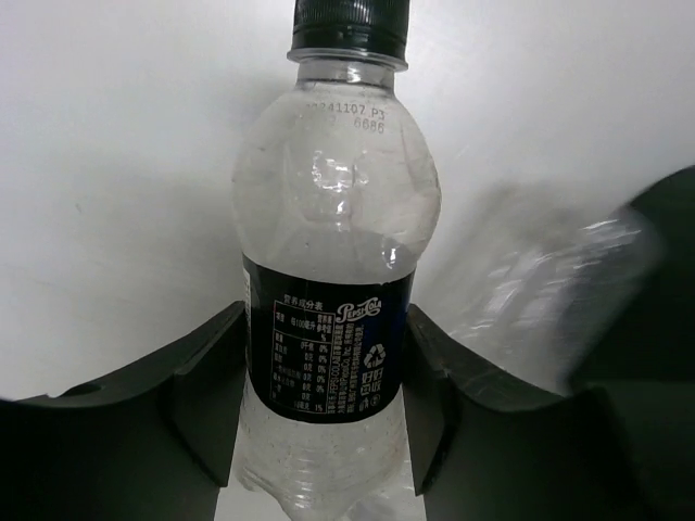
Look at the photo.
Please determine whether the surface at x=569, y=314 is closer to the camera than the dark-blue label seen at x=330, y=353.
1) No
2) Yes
1
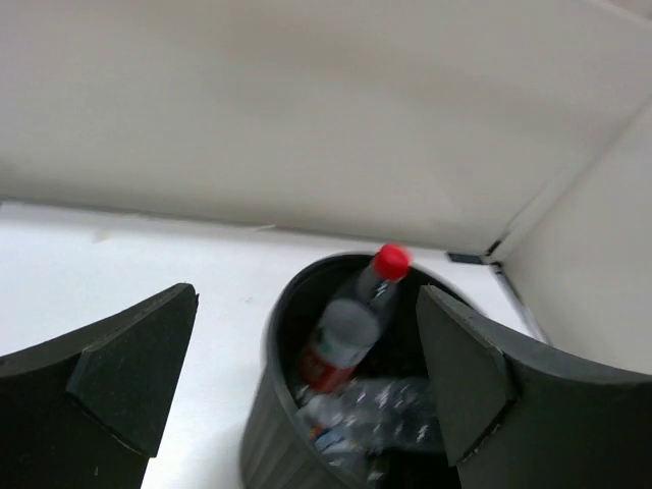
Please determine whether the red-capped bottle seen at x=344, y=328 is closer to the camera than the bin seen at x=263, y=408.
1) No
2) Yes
1
